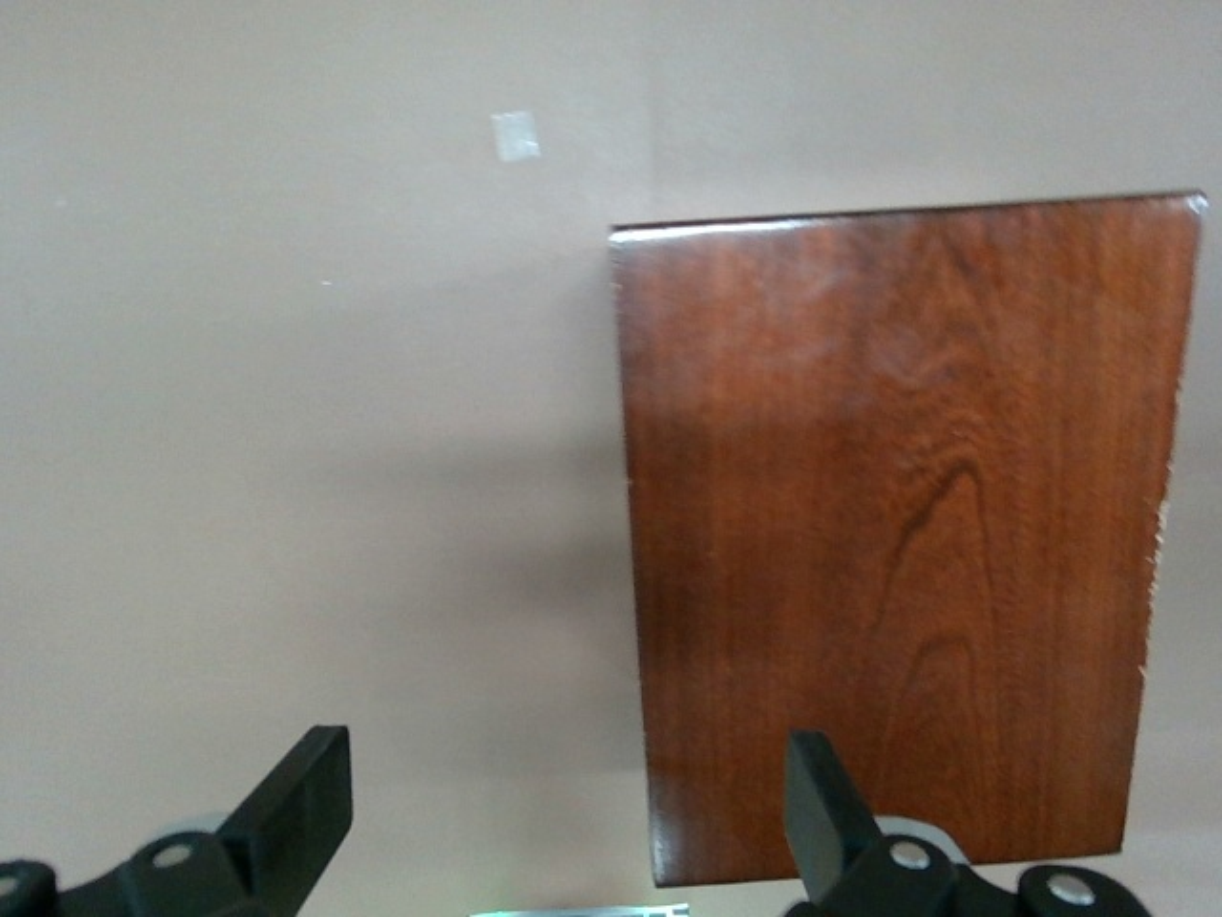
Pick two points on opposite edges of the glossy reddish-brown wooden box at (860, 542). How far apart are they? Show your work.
Actual size: about 25.1 cm
Edges: (634, 556), (1158, 525)
Size in pixels = sqrt((1158 - 634)^2 + (556 - 525)^2) = 525 px
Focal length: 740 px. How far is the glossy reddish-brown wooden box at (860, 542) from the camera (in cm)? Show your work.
Distance from the camera = focal length * actual size / size in pixels = 740 * 25.1 / 525 = 35.4 cm
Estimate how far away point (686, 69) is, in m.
0.493
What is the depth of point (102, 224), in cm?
51.0
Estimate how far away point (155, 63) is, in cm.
48.6
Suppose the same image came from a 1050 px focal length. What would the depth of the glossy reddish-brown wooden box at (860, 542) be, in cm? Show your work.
Distance from the camera = focal length * actual size / size in pixels = 1050 * 25.1 / 525 = 50.2 cm
